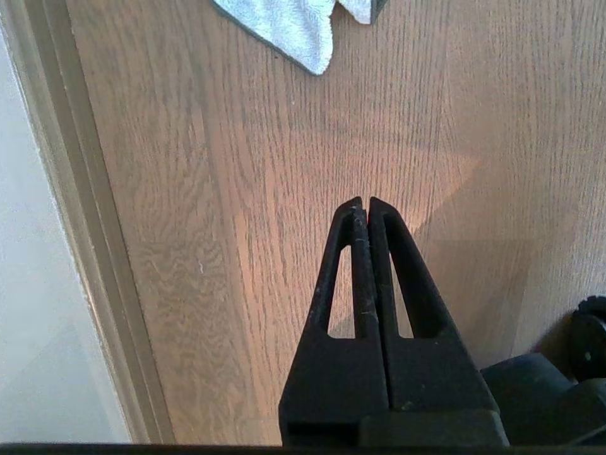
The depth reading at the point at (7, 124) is 35.6cm.
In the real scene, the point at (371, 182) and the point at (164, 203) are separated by 23.9cm, point to point.
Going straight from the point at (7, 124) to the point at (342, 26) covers 30.6cm.
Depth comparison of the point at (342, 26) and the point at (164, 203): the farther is the point at (164, 203).
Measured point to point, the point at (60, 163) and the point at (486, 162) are 43.6cm apart.
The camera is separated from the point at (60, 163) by 40.6cm.
